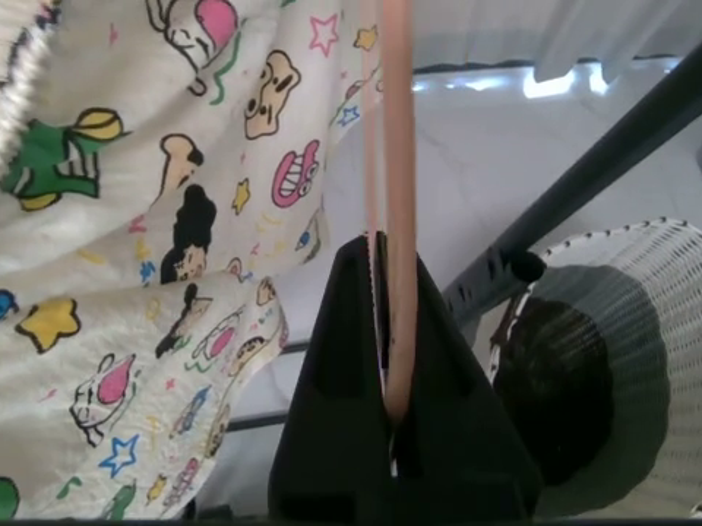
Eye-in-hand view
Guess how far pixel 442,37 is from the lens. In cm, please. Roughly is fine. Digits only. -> 118
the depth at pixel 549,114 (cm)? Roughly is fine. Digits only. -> 128
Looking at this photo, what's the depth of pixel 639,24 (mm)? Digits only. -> 1162
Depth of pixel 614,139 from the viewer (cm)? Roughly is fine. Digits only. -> 23
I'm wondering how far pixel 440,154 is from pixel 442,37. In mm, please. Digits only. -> 285
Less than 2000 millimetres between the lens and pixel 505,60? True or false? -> true
